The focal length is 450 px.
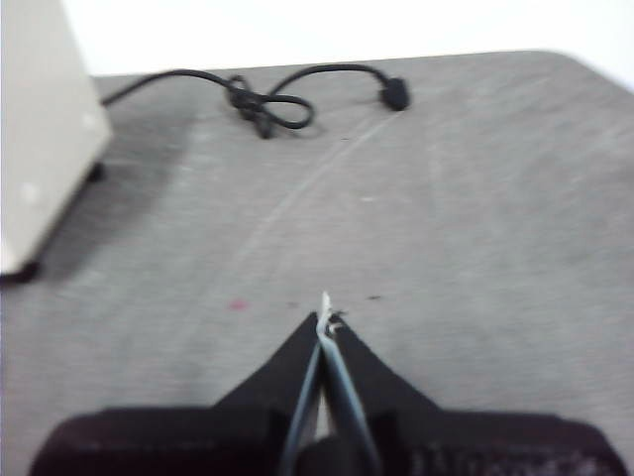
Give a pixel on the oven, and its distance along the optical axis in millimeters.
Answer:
(45, 128), 322 millimeters

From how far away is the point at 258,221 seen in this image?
364 mm

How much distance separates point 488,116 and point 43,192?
0.445 meters

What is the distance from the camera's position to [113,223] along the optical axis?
0.370 m

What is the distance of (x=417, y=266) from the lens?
0.312 m

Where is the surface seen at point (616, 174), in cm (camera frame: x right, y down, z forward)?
(25.9, -5.6, 39.8)

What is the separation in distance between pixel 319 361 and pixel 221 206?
296 mm

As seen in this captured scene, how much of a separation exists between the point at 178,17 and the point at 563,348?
0.662m

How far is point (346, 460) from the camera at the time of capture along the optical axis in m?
0.092

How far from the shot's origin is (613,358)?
24.5 centimetres

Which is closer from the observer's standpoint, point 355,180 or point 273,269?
point 273,269

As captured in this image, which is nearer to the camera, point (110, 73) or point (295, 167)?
point (295, 167)

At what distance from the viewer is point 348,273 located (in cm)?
31.1

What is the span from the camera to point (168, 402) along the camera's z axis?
0.236m

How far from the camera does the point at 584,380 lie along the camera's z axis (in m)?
0.236

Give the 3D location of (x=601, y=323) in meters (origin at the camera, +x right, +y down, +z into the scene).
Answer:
(0.163, 0.051, 0.264)

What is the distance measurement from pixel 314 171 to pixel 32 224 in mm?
233

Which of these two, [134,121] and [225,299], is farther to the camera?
[134,121]
